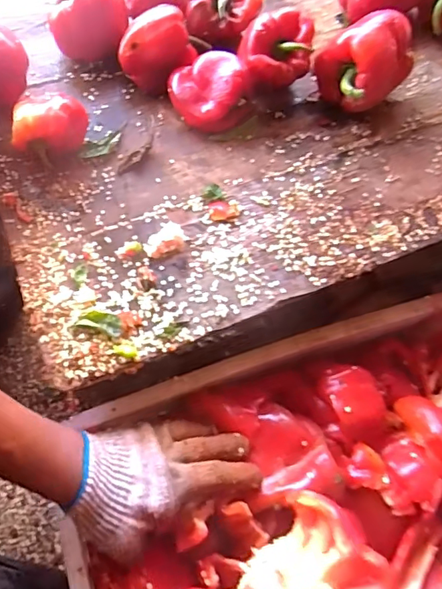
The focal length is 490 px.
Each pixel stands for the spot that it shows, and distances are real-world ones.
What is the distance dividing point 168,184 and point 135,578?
0.376 meters

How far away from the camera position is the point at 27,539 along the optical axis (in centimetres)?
71.7

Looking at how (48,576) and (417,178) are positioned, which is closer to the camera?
(417,178)

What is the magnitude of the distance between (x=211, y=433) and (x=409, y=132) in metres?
0.429

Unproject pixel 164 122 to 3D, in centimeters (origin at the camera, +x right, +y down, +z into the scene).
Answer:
(-6.8, -21.2, 57.3)

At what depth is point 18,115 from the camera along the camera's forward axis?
0.473m

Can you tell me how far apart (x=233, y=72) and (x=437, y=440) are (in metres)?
0.440

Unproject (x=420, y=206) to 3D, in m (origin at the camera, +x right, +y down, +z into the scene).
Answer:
(0.220, -0.104, 0.587)

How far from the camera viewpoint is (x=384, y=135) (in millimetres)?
616

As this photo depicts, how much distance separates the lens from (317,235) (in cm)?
54.8

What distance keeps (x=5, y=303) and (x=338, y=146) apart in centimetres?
56.7

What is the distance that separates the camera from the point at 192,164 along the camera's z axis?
55.9 centimetres

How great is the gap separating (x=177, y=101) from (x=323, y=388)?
0.362 meters

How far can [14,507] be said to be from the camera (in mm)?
726

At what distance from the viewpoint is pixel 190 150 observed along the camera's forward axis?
0.566 metres

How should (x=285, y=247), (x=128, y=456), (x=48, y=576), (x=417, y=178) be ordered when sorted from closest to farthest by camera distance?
(x=128, y=456) → (x=285, y=247) → (x=417, y=178) → (x=48, y=576)

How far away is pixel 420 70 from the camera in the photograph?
66.8 centimetres

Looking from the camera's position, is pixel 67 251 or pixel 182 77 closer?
pixel 67 251

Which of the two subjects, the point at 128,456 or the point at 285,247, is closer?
the point at 128,456

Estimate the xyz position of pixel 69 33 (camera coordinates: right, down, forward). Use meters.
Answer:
(-0.190, -0.331, 0.559)

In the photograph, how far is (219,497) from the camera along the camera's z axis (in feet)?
1.641

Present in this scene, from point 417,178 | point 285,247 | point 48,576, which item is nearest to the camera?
point 285,247

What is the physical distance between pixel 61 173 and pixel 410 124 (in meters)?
0.435
